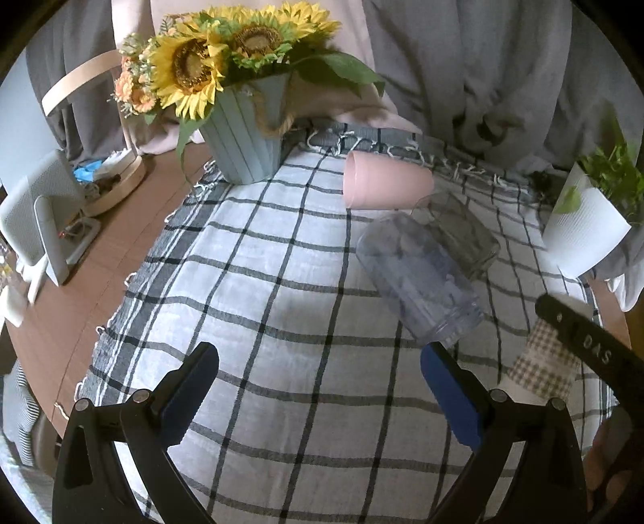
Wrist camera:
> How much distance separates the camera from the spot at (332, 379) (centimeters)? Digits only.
19.2
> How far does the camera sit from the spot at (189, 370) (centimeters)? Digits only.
7.9
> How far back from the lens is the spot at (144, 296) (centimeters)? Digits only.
23.2
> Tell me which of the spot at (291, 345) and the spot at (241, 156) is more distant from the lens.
spot at (241, 156)
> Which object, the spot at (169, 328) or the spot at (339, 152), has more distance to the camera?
spot at (339, 152)
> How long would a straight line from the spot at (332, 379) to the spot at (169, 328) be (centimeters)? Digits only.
16.6
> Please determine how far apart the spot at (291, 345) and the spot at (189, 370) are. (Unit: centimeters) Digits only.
13.5
